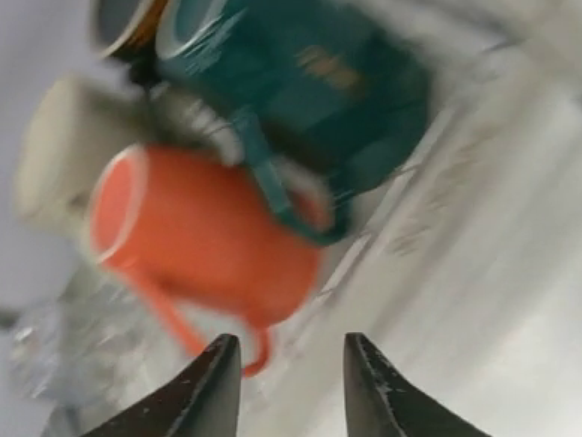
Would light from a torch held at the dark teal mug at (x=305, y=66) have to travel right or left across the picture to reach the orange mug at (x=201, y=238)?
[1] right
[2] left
2

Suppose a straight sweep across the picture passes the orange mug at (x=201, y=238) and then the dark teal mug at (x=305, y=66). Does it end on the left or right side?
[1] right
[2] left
1

